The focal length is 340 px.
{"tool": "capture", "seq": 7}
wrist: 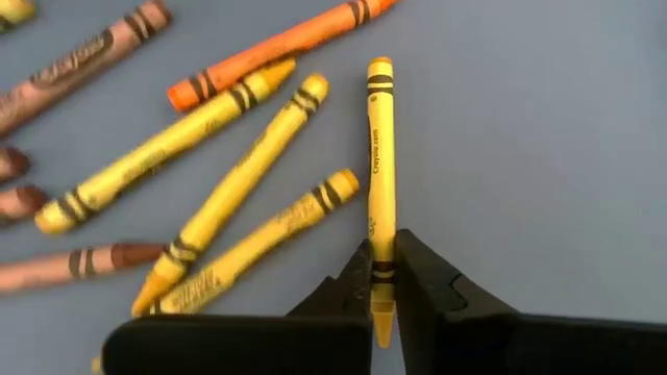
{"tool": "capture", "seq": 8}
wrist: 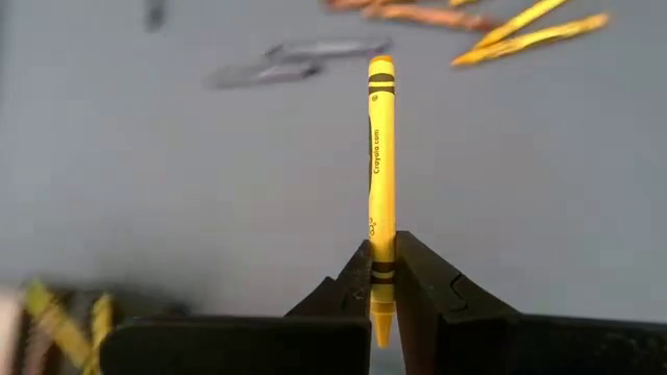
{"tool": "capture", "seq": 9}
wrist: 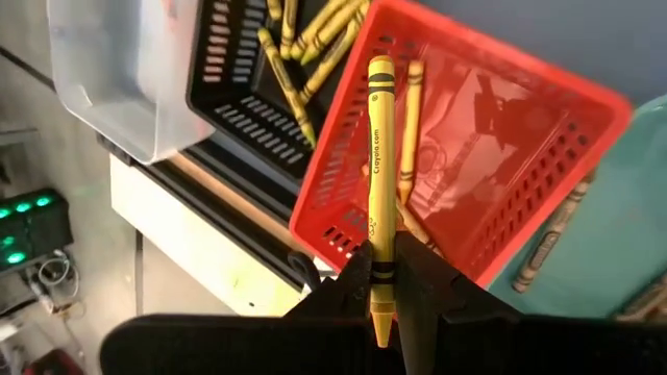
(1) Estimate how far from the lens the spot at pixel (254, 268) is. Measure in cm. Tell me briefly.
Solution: 33.6 cm.
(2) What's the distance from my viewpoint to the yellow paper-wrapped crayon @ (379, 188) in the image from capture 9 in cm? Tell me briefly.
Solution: 9.9 cm from the camera.
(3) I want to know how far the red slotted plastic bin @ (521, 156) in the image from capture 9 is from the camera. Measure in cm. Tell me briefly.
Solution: Its depth is about 18.8 cm.
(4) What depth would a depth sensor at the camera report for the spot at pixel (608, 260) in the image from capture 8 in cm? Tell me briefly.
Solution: It's 21.0 cm away.
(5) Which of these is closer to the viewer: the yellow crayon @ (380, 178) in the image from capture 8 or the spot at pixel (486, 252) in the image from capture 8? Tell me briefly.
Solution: The yellow crayon @ (380, 178) in the image from capture 8 sits closer.
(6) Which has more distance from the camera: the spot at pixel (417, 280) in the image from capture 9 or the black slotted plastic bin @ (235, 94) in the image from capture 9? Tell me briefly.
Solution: The black slotted plastic bin @ (235, 94) in the image from capture 9.
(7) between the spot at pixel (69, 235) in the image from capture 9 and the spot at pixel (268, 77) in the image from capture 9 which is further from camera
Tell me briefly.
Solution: The spot at pixel (69, 235) in the image from capture 9 is the farther one.
